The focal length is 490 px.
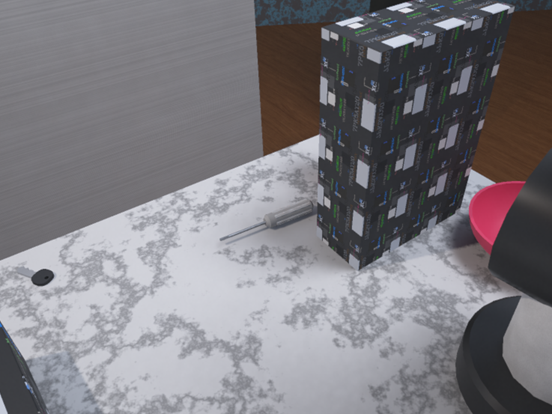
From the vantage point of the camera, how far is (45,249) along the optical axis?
0.513m

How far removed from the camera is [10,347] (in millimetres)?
349

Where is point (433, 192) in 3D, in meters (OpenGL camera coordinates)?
(0.154, 0.015, -0.480)

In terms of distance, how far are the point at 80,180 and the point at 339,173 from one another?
0.607 m

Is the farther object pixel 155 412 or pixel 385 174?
pixel 385 174

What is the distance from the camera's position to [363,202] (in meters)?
0.420

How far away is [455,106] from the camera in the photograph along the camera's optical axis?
42.4 cm

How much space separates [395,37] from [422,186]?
15.8cm

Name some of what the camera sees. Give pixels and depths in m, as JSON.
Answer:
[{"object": "key", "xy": [37, 276], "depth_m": 0.478}, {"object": "box", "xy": [402, 117], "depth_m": 0.388}, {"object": "screwdriver", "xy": [280, 215], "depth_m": 0.520}]

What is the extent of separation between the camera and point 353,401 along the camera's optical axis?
14.60 inches

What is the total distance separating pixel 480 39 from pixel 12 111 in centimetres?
67.8

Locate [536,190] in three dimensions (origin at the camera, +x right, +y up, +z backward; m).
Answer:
(0.143, 0.009, -0.268)

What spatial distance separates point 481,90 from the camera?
0.436m

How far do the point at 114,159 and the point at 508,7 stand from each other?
70.1 cm

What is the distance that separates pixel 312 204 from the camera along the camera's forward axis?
53.7 cm

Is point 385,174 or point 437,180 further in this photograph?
point 437,180

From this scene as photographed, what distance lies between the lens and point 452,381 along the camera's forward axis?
1.250ft

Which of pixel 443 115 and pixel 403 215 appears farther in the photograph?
pixel 403 215
